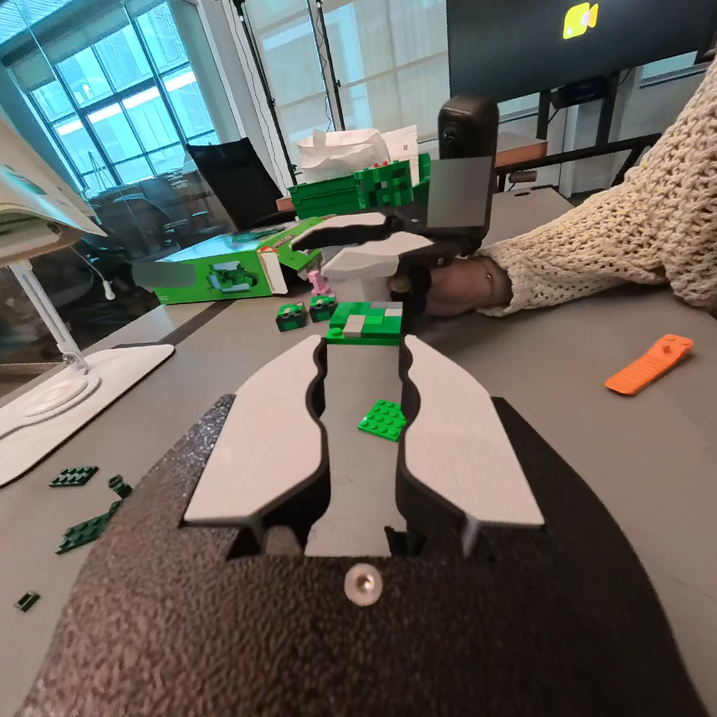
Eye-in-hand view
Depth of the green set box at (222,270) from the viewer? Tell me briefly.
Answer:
From the viewpoint of this photo, the green set box at (222,270) is 20.8 inches away.
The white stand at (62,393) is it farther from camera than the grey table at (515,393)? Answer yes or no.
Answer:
Yes
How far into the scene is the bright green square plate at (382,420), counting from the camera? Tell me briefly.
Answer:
In camera coordinates, the bright green square plate at (382,420) has a depth of 9.1 inches.
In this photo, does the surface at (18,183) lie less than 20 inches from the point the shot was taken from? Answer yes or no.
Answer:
Yes
